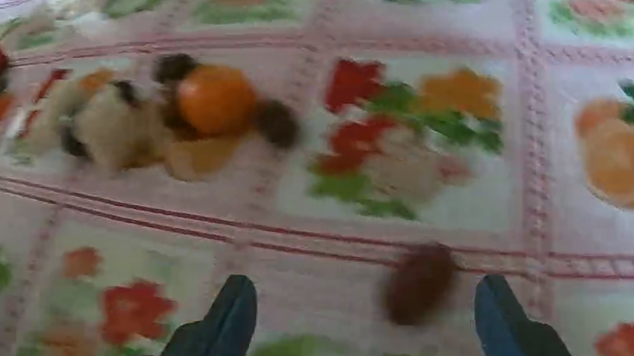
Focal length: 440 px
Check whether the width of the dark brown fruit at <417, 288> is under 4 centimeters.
Yes
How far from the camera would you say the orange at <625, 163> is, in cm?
Approximately 16.8 centimeters
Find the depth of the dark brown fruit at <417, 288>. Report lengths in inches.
Approximately 6.1 inches
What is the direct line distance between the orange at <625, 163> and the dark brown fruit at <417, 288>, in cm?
Approximately 10.7 centimeters
